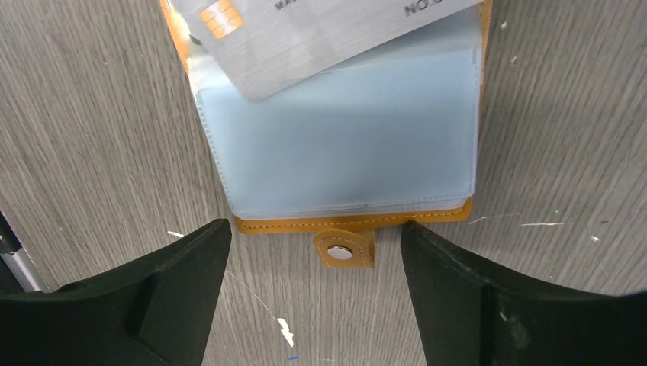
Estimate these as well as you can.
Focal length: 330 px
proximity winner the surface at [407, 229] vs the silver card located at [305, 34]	the silver card located at [305, 34]
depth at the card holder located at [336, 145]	0.115 m
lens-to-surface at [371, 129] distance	0.110 m
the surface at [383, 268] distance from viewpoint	0.164 m
